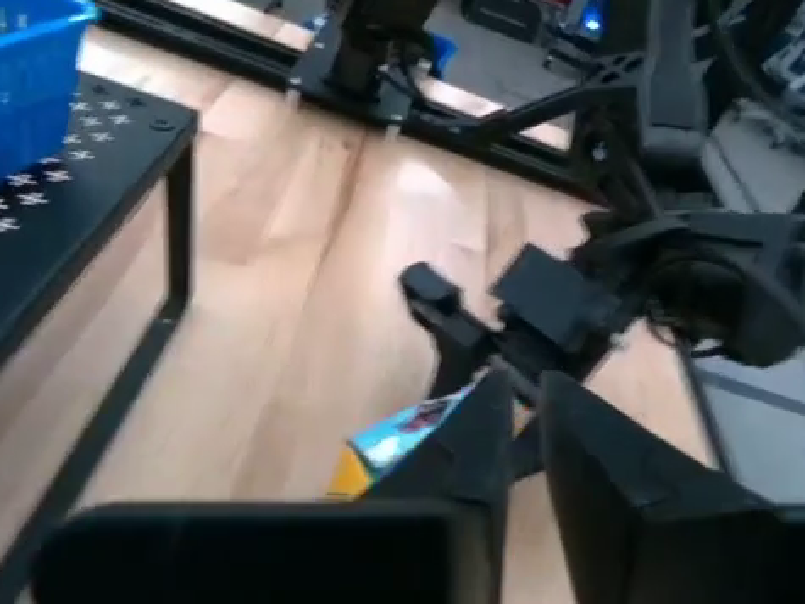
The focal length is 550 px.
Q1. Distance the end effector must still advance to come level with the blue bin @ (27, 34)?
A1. About 3.3 inches

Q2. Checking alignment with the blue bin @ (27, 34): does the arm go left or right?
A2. Left

